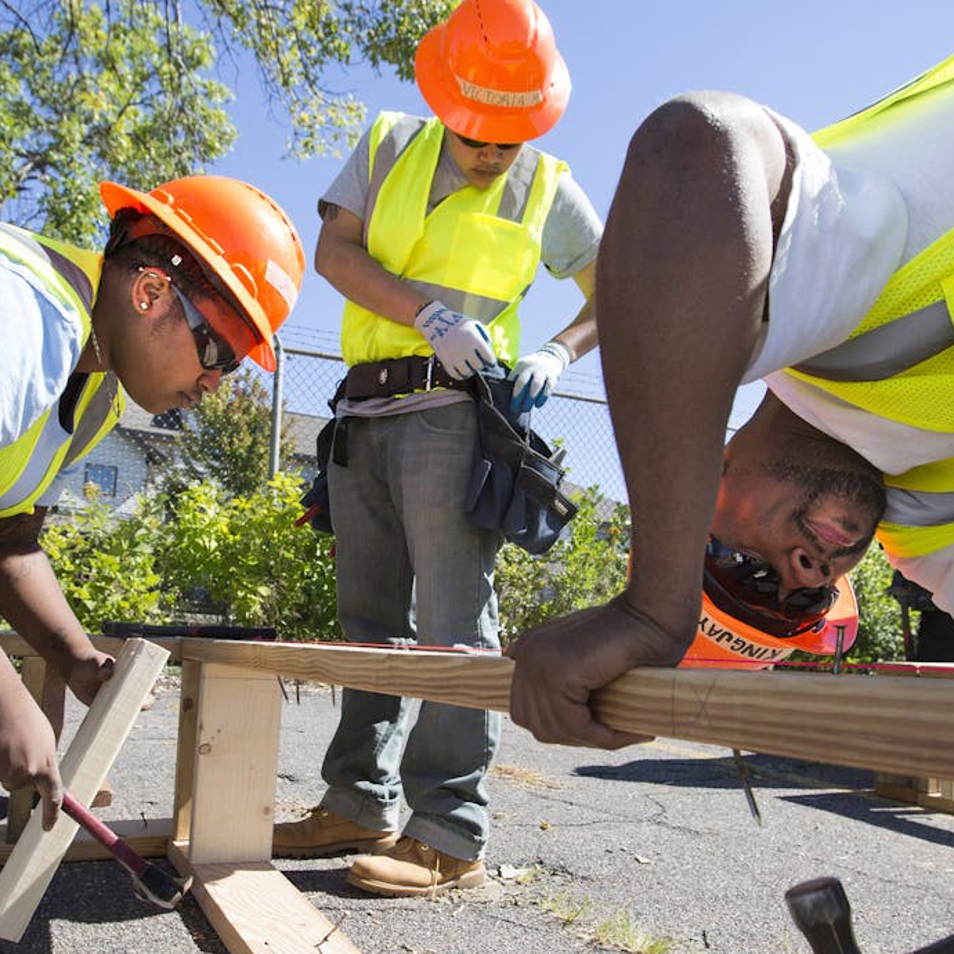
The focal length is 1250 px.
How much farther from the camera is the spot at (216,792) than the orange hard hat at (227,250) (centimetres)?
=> 28.8 centimetres
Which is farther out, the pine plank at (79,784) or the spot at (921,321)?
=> the pine plank at (79,784)
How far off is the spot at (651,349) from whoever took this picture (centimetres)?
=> 79.0 centimetres
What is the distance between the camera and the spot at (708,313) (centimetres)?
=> 77.6 centimetres
